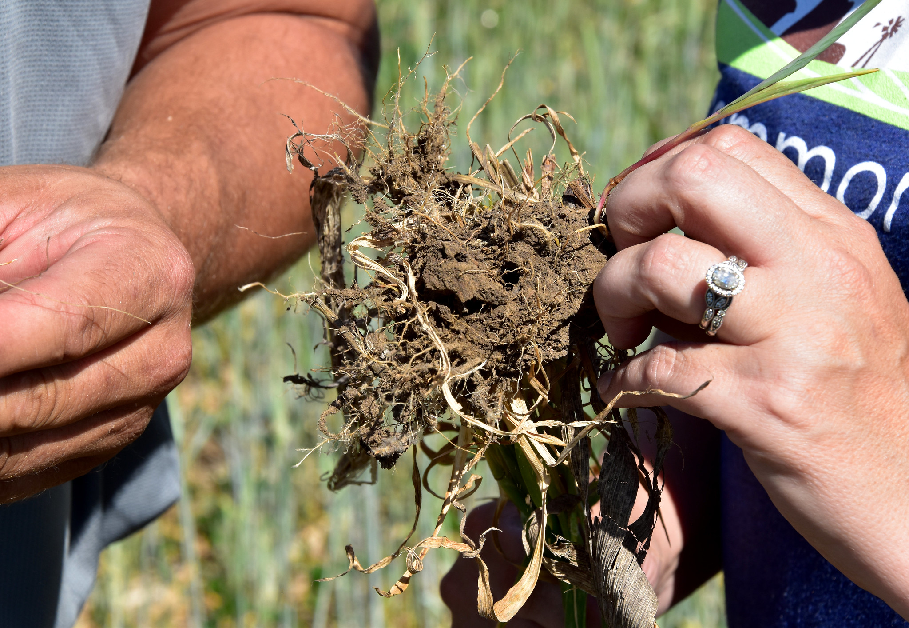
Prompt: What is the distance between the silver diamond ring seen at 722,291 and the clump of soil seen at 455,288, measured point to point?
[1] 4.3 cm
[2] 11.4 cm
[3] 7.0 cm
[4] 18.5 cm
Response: 3

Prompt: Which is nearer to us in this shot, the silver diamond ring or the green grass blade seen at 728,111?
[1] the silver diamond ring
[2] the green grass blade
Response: 1

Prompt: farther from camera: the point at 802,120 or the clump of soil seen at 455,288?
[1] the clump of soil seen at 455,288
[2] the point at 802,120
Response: 2

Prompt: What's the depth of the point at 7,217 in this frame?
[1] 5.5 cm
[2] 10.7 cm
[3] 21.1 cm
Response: 3

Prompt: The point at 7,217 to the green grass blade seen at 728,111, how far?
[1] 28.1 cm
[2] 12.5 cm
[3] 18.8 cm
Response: 3

